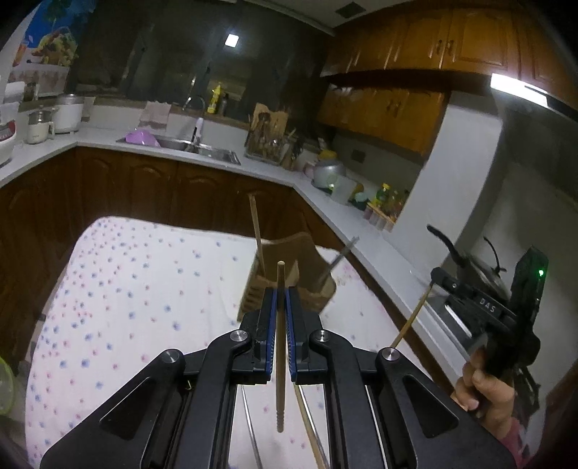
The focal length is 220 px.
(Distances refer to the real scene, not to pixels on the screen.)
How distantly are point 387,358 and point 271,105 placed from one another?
2.01 meters

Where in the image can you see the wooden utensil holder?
(307, 284)

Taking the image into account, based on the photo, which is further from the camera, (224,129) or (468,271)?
(224,129)

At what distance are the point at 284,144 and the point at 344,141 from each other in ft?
2.05

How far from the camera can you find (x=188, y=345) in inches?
12.28

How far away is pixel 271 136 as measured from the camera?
1541 millimetres

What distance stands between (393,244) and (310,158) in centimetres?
116.1

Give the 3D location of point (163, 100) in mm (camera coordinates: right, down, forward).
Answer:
(-951, -1129, 1406)

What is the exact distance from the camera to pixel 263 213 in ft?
4.71

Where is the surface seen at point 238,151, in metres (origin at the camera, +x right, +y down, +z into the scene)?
(-0.317, -0.685, 1.673)

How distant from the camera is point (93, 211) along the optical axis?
105.8 centimetres

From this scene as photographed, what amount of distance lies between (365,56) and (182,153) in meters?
1.34

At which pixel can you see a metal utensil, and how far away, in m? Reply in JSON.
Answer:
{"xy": [337, 259], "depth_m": 0.408}

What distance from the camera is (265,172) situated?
135.8cm

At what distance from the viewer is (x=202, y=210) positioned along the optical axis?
4.287 ft

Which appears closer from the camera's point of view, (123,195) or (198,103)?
(123,195)

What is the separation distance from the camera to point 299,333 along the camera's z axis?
79 mm

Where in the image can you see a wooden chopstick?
[280, 346]

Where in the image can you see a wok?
(470, 266)

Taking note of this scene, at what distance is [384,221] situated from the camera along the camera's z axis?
109.7cm

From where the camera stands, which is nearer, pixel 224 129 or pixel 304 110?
pixel 224 129
